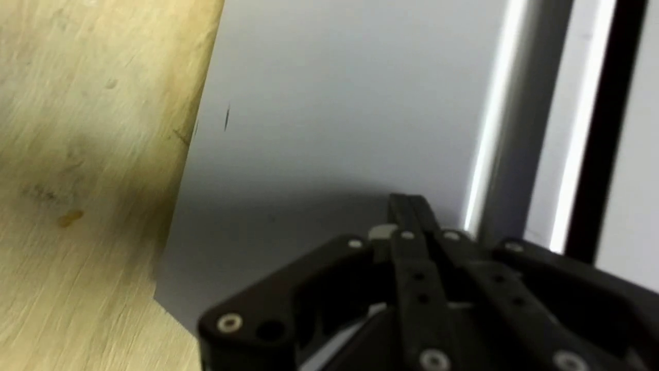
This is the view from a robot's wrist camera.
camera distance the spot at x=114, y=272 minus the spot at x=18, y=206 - 6.1 cm
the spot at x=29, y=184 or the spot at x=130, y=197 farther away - The spot at x=130, y=197
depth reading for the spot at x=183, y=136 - 41.5 cm
